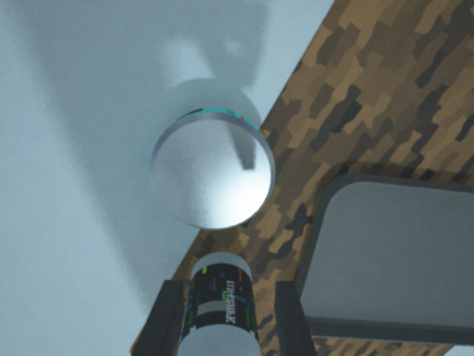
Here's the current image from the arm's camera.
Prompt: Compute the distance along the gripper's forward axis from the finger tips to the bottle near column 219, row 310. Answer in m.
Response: 0.040

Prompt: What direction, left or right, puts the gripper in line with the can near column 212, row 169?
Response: left

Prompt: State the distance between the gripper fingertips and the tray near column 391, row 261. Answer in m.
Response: 0.196

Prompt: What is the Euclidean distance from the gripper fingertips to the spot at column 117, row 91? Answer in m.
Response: 0.154

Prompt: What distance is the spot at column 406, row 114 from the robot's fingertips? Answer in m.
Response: 0.184

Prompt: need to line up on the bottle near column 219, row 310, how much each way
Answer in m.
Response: 0.009 left / 0.057 down

